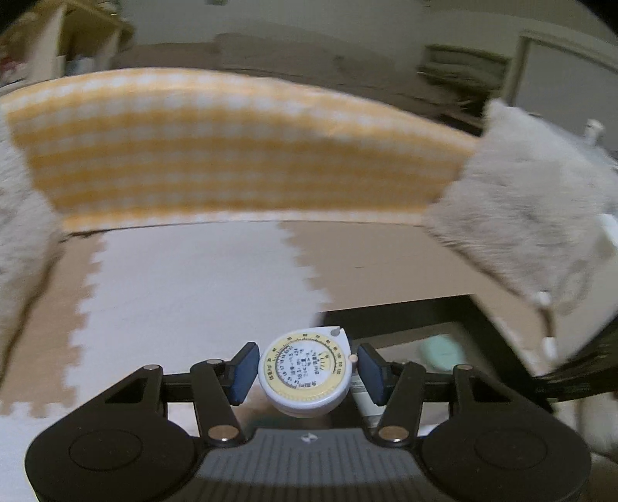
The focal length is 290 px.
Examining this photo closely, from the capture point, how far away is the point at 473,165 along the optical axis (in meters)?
0.487

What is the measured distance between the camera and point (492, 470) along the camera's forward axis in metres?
0.041

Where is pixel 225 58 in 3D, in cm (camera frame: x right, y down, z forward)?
(-40.1, -107.8, 103.6)

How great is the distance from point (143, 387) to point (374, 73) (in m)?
1.958

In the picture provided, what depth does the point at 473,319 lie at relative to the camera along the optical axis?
0.294 m

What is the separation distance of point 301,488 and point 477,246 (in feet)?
1.844

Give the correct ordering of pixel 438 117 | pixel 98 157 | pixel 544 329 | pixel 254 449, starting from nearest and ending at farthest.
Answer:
1. pixel 254 449
2. pixel 98 157
3. pixel 544 329
4. pixel 438 117

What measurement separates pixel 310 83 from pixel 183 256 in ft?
4.350

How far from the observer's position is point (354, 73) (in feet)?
4.476

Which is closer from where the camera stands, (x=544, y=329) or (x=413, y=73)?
(x=544, y=329)

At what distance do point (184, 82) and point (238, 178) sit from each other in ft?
0.547

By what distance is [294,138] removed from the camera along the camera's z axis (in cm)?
36.0

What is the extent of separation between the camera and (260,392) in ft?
0.770

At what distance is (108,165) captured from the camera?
298 mm

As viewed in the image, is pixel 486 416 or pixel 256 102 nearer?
pixel 486 416

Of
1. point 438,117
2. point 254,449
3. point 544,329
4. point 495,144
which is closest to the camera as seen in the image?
point 254,449

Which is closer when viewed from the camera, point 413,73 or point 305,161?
point 305,161

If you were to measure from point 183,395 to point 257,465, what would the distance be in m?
0.054

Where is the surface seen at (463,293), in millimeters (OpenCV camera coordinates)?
(255, 18, 425)

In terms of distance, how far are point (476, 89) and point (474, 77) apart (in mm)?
95

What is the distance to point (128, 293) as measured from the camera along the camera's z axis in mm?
285

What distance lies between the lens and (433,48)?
1476mm

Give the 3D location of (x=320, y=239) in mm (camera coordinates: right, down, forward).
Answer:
(19, -67, 453)
